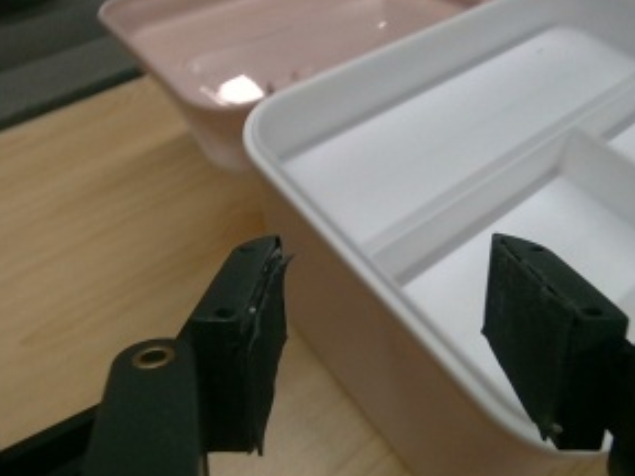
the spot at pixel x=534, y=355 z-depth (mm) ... 79
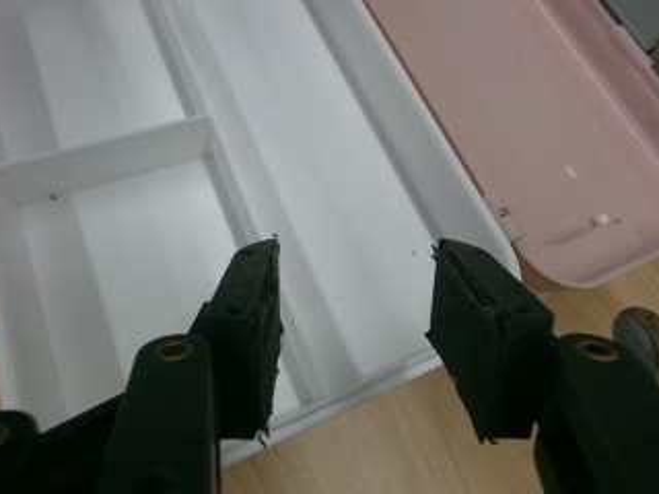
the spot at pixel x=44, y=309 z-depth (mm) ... 145
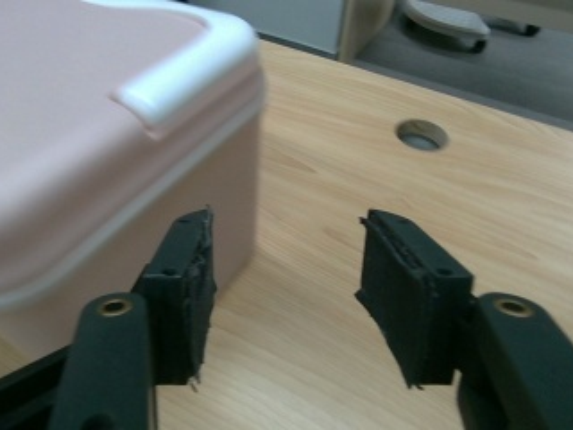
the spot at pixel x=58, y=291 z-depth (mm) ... 134
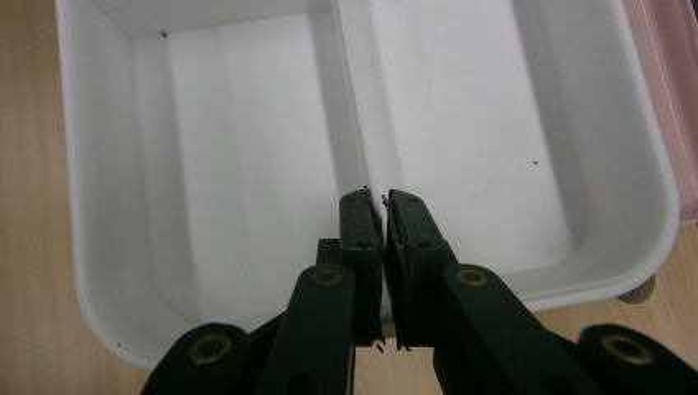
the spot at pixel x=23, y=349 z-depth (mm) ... 249
